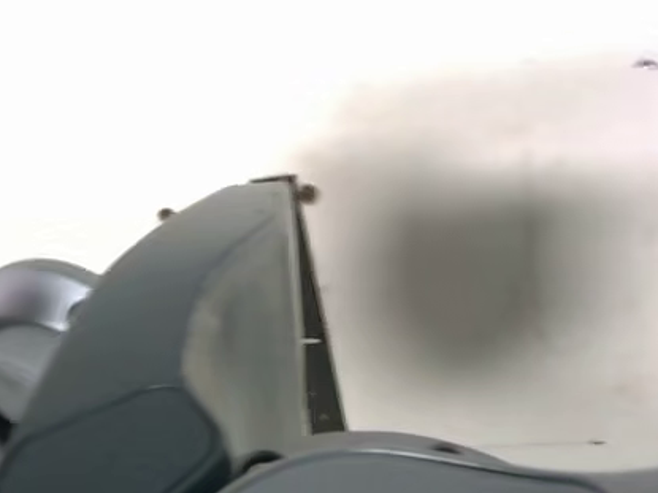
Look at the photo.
What's the depth of point (124, 102) in this frame? 250 mm.
depth of point (465, 366) 291 mm.
What distance is point (641, 198) from the camera at? 252 mm.
Compute the depth of point (528, 164) in camera coordinates. 250 mm.
Depth to point (557, 119), please. 241 mm.
Tell me if point (615, 287) is nearer to the camera than 200 mm. Reply YES or NO. NO.
